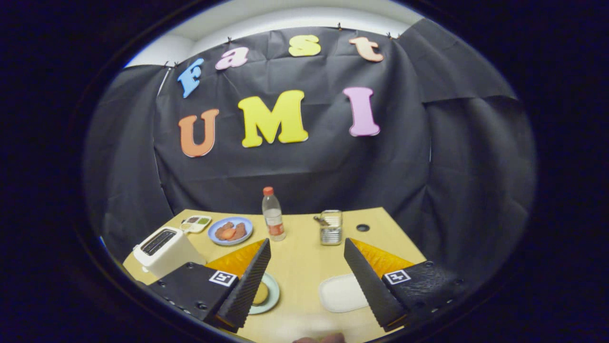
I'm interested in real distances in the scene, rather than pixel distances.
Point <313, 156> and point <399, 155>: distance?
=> Roughly 480 mm in a straight line.
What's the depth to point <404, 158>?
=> Around 733 mm.
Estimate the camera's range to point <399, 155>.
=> 738 mm from the camera.
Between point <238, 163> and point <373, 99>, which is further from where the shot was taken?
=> The more distant is point <238, 163>.
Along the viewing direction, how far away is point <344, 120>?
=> 712 mm, roughly.
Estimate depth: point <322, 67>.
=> About 644 mm.
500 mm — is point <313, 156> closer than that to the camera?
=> no
